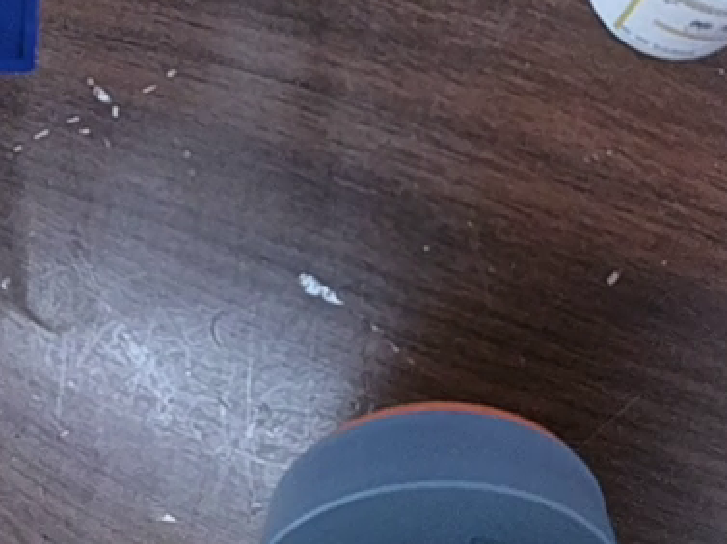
<question>Am I right that the spot at pixel (85, 541) is closer to the camera than the spot at pixel (540, 22), or not?
A. No
B. Yes</question>
<answer>A. No</answer>
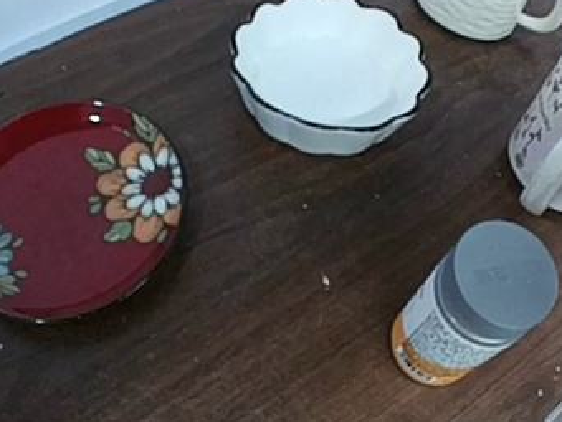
<question>Am I right that the spot at pixel (157, 290) is closer to the camera than the spot at pixel (185, 71), or not?
A. Yes
B. No</question>
<answer>A. Yes</answer>
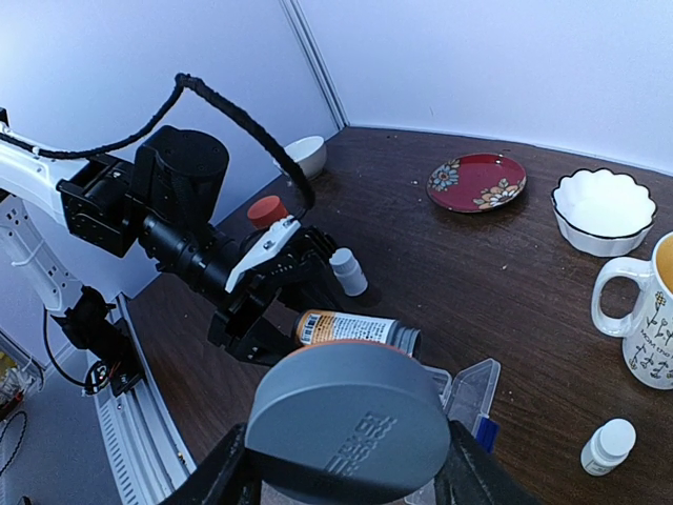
<question>Am I right that the spot at pixel (546, 196) is closer to the camera than the spot at pixel (183, 161), or not?
A. Yes
B. No</question>
<answer>B. No</answer>
